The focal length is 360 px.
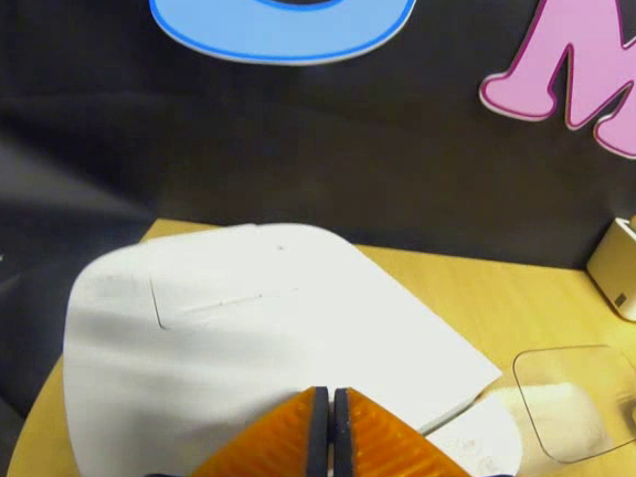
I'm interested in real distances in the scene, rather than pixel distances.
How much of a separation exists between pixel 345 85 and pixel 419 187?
0.201 meters

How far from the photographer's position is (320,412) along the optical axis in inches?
4.75

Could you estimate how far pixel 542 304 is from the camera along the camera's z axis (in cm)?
54.7

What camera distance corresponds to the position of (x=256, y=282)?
247 millimetres

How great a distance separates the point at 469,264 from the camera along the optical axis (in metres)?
0.613

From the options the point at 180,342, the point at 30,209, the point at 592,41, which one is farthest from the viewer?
the point at 30,209

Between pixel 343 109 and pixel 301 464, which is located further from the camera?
pixel 343 109

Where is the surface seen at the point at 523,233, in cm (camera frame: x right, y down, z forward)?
(36.6, -1.1, 55.3)

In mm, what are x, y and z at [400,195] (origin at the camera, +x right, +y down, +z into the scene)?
(118, -70, 496)

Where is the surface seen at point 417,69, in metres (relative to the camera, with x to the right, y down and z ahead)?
(0.107, -0.212, 0.335)

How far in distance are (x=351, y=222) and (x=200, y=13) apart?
1.302ft

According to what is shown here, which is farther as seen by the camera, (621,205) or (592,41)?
(621,205)

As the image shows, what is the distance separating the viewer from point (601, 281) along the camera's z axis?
59.1cm

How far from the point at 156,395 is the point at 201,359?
3.7cm

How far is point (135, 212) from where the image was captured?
22.63 inches

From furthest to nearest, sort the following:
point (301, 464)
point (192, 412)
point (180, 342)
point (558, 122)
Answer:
point (558, 122)
point (180, 342)
point (192, 412)
point (301, 464)

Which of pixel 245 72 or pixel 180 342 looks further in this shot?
pixel 245 72

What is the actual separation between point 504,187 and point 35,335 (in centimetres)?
88.0

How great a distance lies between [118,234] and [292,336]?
0.530 metres

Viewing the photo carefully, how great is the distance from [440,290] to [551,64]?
16.52 inches

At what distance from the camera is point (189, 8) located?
0.270m

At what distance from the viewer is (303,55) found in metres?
0.320

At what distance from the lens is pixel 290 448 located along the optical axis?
0.094 meters
